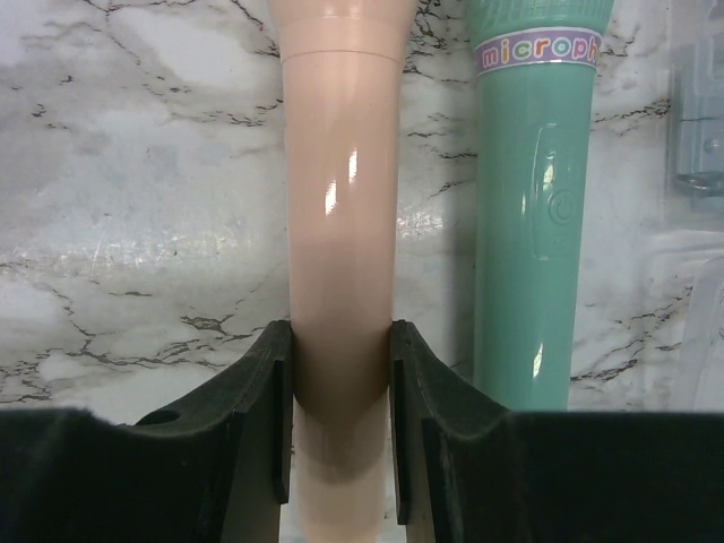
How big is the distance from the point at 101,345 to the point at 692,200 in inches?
9.07

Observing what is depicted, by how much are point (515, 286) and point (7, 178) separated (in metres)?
0.171

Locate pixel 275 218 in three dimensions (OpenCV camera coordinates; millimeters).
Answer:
(-32, -19, 157)

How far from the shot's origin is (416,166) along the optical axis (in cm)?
16.1

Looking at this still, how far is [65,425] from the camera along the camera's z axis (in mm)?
33

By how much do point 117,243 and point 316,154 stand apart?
0.279 ft

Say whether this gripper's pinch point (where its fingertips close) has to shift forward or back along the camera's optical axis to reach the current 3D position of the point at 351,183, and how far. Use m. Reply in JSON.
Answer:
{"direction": "back", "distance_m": 0.035}

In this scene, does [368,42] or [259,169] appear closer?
[368,42]

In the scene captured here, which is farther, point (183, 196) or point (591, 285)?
point (591, 285)

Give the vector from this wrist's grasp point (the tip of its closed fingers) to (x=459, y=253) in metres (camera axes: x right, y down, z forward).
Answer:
(0.042, -0.027, 0.018)

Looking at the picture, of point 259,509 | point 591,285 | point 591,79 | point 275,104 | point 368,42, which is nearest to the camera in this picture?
point 259,509

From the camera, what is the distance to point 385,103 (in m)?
0.113

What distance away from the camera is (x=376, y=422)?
0.141 metres

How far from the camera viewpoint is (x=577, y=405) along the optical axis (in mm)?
182

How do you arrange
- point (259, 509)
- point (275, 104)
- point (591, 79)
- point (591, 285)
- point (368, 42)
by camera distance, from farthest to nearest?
point (591, 285) → point (275, 104) → point (591, 79) → point (368, 42) → point (259, 509)

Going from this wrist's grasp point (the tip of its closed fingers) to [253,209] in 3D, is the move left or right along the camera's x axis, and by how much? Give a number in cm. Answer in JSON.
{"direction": "left", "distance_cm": 3.3}

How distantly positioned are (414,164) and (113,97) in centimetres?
10.4

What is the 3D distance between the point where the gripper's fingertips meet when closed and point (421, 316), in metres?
0.034

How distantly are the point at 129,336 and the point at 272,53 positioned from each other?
110 mm

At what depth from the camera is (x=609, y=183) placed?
0.559ft

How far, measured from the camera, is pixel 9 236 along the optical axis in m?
0.147

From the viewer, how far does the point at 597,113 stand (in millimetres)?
166

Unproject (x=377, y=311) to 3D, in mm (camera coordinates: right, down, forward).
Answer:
(4, 11, 128)

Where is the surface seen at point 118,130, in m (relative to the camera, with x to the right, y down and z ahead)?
(-0.083, -0.048, 0.147)

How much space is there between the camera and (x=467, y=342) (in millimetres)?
172

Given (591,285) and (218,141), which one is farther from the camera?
(591,285)

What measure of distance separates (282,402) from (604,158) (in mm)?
154
